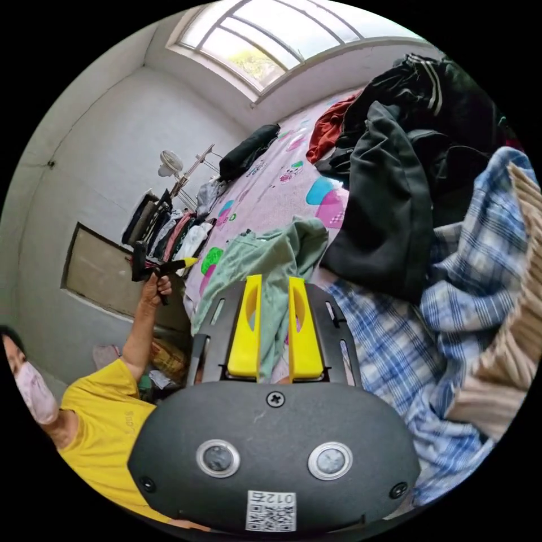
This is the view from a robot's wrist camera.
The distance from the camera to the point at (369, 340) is 25 centimeters.
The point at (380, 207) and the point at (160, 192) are 321 centimeters apart.
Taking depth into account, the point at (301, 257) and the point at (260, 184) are 78 centimeters apart.
